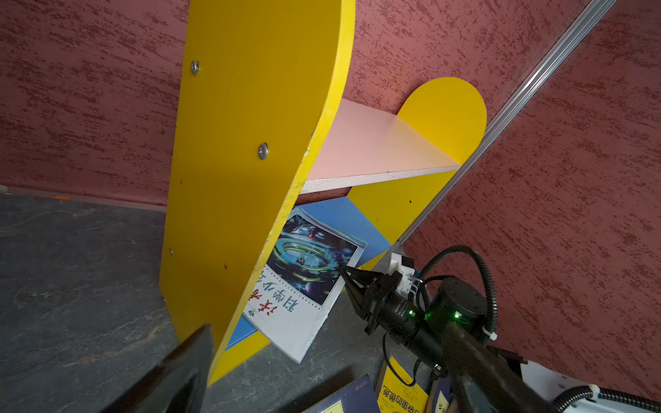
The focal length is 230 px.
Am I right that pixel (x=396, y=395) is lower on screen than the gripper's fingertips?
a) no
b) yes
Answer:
b
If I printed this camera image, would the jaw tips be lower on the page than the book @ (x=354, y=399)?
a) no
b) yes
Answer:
a
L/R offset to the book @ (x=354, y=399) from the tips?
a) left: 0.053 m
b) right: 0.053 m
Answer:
b
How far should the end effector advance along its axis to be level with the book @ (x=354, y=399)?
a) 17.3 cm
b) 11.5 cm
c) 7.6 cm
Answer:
a
